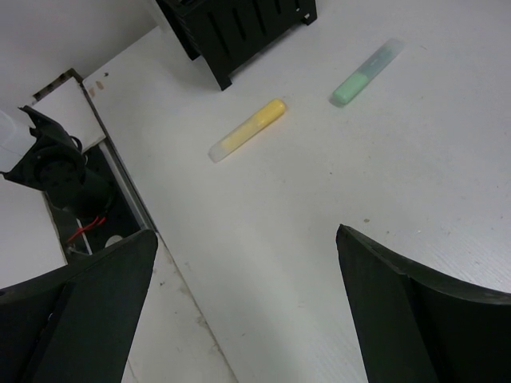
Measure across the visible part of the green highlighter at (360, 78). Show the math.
Real size ≈ 12.8 cm
Edge pixels: (333, 104), (400, 41)
Size in pixels = √((400 - 333)² + (104 - 41)²) = 92 px
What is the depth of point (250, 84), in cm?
46.8
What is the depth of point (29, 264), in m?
0.445
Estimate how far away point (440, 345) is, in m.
0.065
